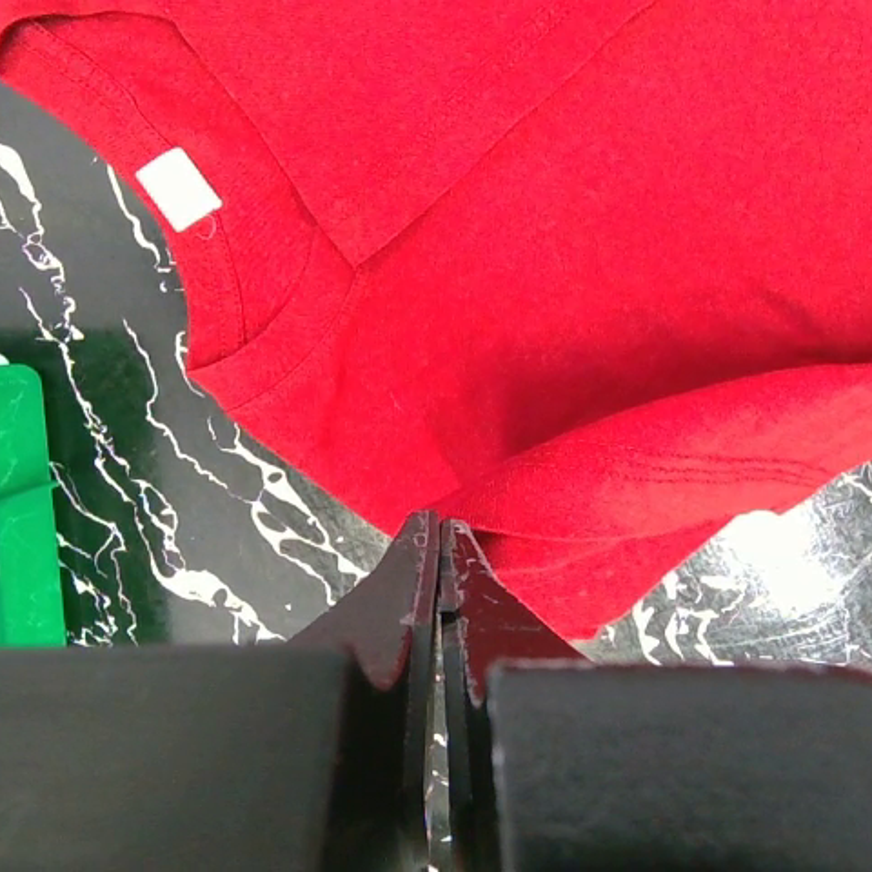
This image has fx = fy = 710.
[request] To look directly at the red cloth @ [584, 277], should a person facing the camera head-on turn left or right?
[reply] left
[request] Would the NumPy slice img[:, img.shape[1] // 2:] include the part of the red cloth @ [584, 277]?
[reply] yes
